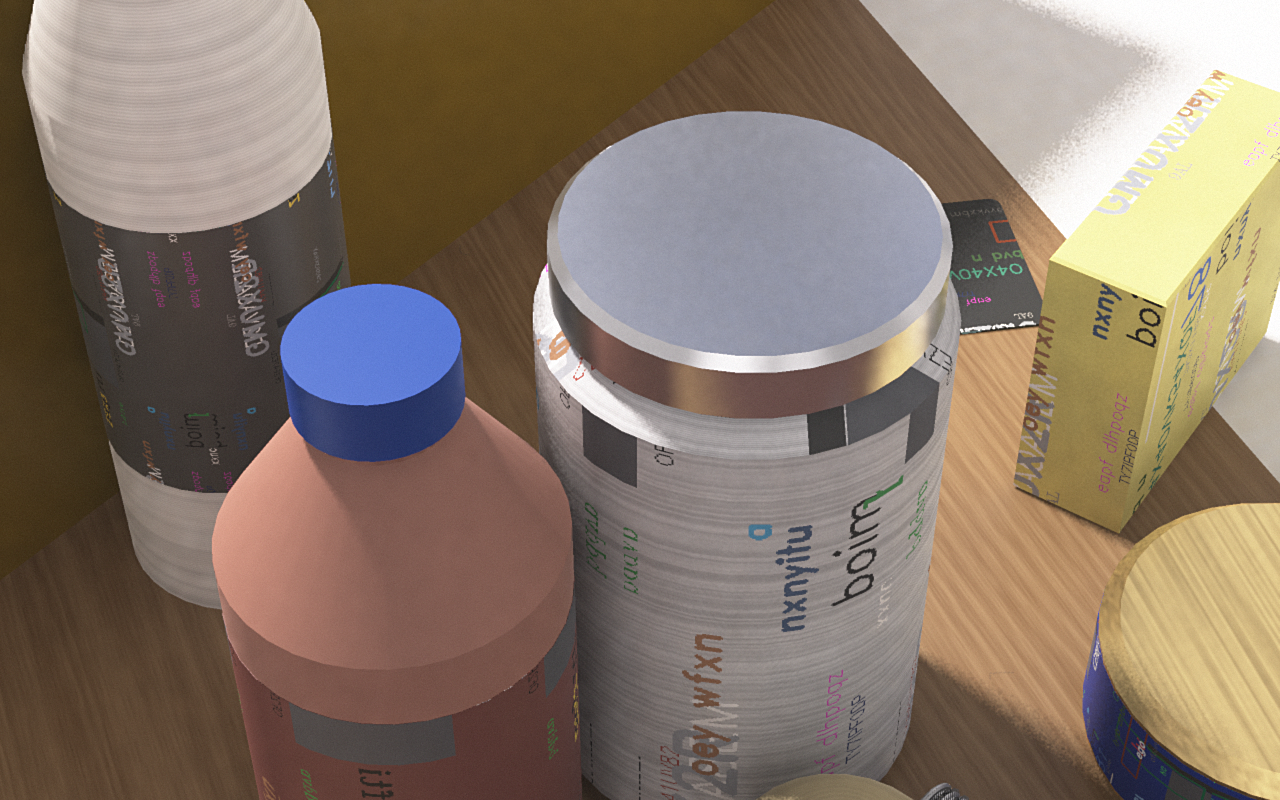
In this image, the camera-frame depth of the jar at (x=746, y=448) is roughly 15.6 inches.
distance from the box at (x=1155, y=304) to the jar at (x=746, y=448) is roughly 5.6 inches
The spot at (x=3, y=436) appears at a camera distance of 20.3 inches.
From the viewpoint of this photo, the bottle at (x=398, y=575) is 14.9 inches away.
